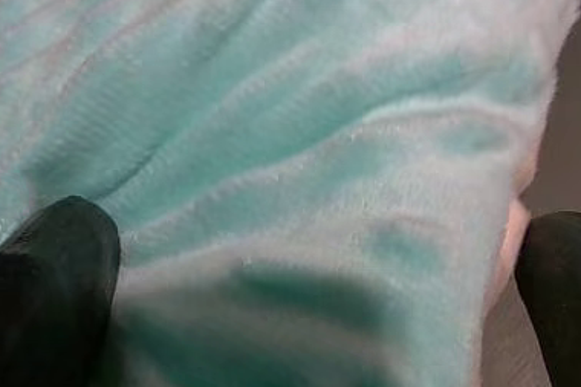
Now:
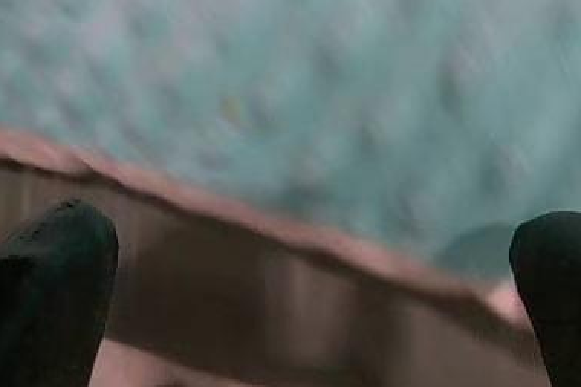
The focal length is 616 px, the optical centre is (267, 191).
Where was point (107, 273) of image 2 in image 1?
on the gripper
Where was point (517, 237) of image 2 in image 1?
on the gripper
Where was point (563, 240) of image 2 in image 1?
on the gripper
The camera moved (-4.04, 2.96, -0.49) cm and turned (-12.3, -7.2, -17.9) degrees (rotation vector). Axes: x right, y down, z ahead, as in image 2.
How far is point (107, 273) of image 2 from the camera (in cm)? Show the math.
In image 1: it moves with the camera, so can't triangulate
Depth ≈ 10.0 cm
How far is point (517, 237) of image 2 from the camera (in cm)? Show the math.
In image 1: it moves with the camera, so can't triangulate
Depth ≈ 10.5 cm
